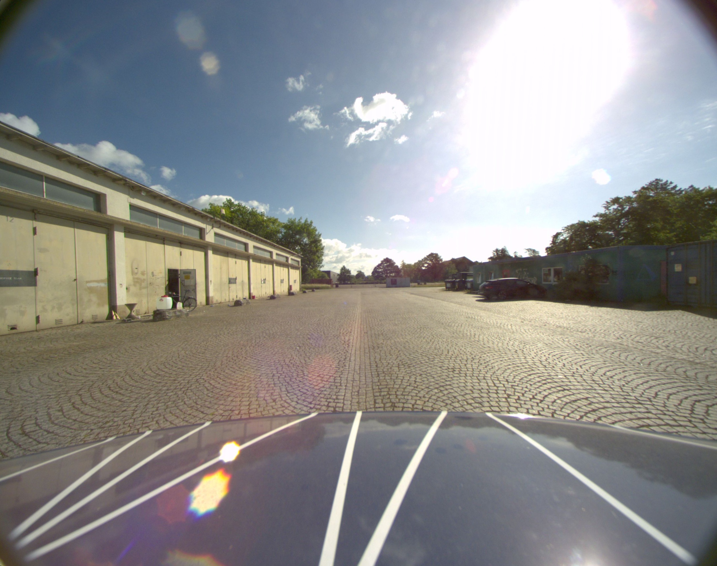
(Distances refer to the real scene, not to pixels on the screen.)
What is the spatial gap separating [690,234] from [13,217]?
3193 inches

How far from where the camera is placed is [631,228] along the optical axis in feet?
122

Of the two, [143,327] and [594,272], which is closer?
[143,327]

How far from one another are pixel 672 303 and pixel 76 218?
23.4m

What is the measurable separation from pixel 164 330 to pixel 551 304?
1939cm

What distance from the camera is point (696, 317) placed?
9674 millimetres

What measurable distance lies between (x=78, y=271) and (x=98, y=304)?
4.40ft

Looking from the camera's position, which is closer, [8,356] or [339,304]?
[8,356]

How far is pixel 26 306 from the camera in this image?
7.30 meters

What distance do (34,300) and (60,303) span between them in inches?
26.3

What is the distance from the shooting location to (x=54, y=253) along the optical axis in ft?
26.2

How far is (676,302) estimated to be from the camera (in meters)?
10.8

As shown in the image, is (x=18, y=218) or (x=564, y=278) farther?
(x=564, y=278)

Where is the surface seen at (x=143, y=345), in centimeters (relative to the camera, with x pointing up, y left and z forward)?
(-154, 564, 656)

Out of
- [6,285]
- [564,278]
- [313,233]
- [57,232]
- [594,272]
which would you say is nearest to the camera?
[6,285]

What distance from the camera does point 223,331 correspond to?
321 inches

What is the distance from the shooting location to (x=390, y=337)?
307 inches

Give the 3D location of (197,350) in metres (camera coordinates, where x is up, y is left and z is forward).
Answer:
(-1.56, 3.88, 6.04)

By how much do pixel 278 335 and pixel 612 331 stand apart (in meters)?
10.4

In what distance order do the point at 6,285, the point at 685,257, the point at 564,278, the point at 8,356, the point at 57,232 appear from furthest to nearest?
1. the point at 564,278
2. the point at 685,257
3. the point at 57,232
4. the point at 6,285
5. the point at 8,356

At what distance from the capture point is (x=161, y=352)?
232 inches

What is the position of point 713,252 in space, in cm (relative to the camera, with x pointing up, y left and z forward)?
(127, -1347, 959)

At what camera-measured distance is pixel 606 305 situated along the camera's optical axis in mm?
14320
